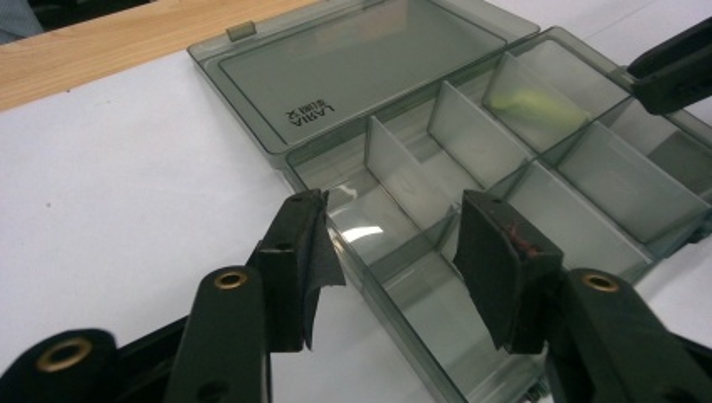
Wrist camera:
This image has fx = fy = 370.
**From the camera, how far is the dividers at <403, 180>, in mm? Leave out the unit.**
243

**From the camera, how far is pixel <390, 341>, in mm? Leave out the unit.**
212

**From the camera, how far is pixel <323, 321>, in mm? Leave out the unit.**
210

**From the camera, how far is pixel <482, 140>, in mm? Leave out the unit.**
256

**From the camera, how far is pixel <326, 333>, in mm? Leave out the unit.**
205

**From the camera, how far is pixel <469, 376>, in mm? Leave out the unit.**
200

